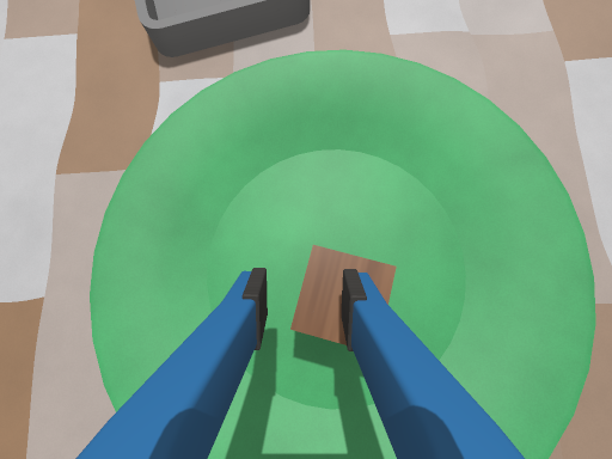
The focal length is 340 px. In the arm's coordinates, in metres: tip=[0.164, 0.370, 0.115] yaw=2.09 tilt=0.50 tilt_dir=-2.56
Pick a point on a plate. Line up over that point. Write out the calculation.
Plate: pixel (362, 194)
Where the gripper would land: (305, 293)
Offset right in the picture ≈ 0.030 m
Offset up in the picture ≈ 0.057 m
Picture right, in the arm's axes = (cos(yaw), sin(yaw)) = (cos(2.09), sin(2.09)) = (-0.496, 0.868)
Picture up, in the arm's axes = (-sin(yaw), cos(yaw)) = (-0.868, -0.496)
Move = offset right · picture right + offset up · picture up = 0.030 · (-0.496, 0.868) + 0.057 · (-0.868, -0.496) = (-0.064, -0.002) m
Target = tip + move = (0.164, 0.370) + (-0.064, -0.002) = (0.100, 0.368) m
Distance to move = √((-0.064)² + (-0.002)²) = 0.064 m
Lined up before moving (within 0.02 m)? 0.064 ≥ 0.02, so no
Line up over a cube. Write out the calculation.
Cube: pixel (328, 291)
Where the gripper would land: (305, 293)
Offset right in the picture ≈ 0.009 m
Offset up in the picture ≈ 0.002 m
Picture right, in the arm's axes = (cos(yaw), sin(yaw)) = (cos(2.09), sin(2.09)) = (-0.496, 0.868)
Picture up, in the arm's axes = (-sin(yaw), cos(yaw)) = (-0.868, -0.496)
Move = offset right · picture right + offset up · picture up = 0.009 · (-0.496, 0.868) + 0.002 · (-0.868, -0.496) = (-0.006, 0.007) m
Target = tip + move = (0.164, 0.370) + (-0.006, 0.007) = (0.158, 0.377) m
Distance to move = √((-0.006)² + 0.007²) = 0.009 m
Lined up before moving (within 0.02 m)? 0.009 < 0.02, so yes
